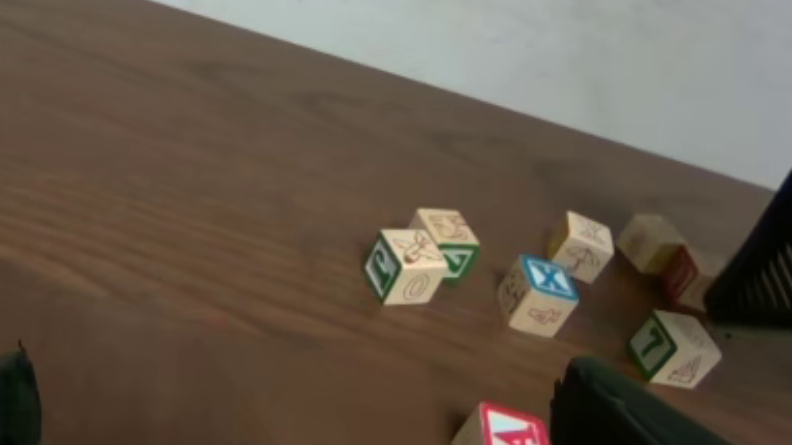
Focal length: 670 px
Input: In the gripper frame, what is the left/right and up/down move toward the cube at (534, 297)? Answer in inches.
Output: right 5 in; down 6 in
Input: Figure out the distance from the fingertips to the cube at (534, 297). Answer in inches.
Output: about 12 in
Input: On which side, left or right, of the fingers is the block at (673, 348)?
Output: right
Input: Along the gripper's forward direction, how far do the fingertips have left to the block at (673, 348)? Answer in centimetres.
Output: about 21 cm
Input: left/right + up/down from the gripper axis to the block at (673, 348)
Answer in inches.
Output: right 8 in; down 7 in
